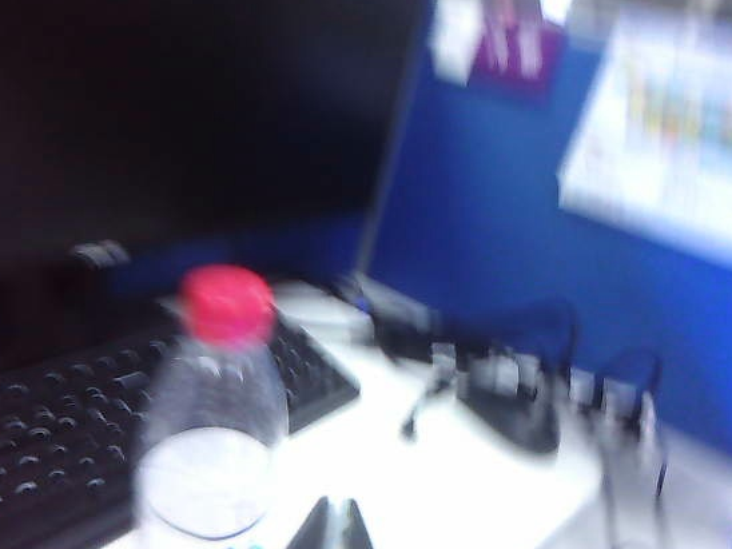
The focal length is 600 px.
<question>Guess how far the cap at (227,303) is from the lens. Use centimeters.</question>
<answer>24.0 cm.</answer>
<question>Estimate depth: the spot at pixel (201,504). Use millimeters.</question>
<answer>247 mm.</answer>
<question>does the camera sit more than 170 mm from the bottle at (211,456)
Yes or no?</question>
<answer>Yes.</answer>
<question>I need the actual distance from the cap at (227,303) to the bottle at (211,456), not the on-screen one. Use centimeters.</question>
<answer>6.1 cm.</answer>
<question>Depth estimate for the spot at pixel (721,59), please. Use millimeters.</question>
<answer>611 mm.</answer>
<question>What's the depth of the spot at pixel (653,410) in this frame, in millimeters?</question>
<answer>716 mm.</answer>
